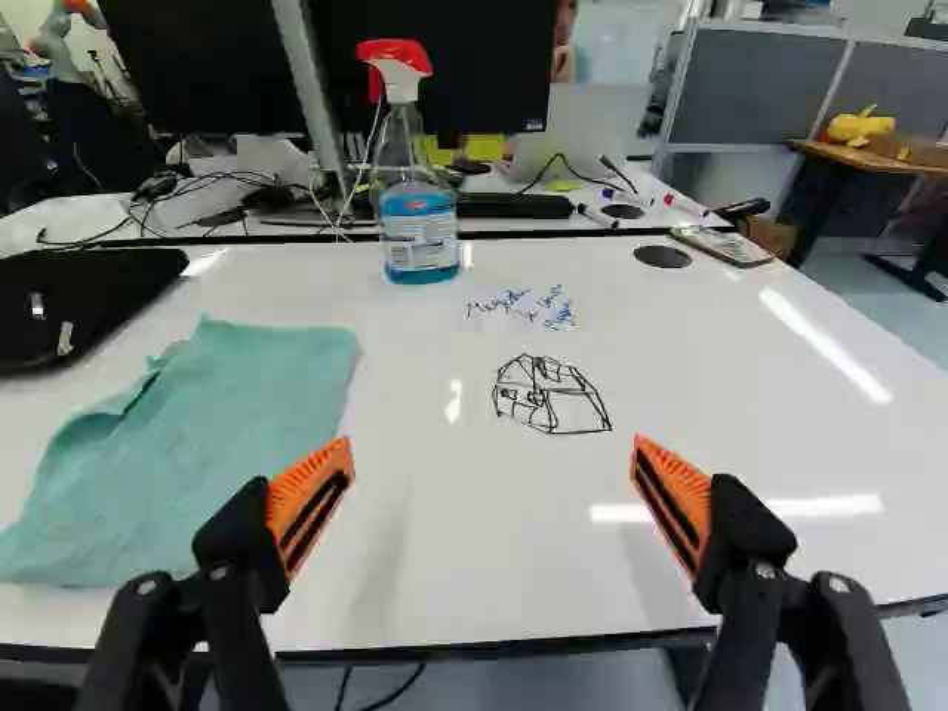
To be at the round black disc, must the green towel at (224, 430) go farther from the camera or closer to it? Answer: Farther
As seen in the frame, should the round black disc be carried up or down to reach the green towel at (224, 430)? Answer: Down
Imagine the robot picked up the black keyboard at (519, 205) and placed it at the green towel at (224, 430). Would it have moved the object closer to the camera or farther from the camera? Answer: Closer
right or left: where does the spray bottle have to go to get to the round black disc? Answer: Right
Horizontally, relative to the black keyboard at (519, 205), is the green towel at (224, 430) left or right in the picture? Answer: Left
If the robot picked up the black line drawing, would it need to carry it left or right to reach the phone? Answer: Right
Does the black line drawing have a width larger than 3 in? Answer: Yep
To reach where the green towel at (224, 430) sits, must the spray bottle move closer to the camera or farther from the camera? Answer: Closer
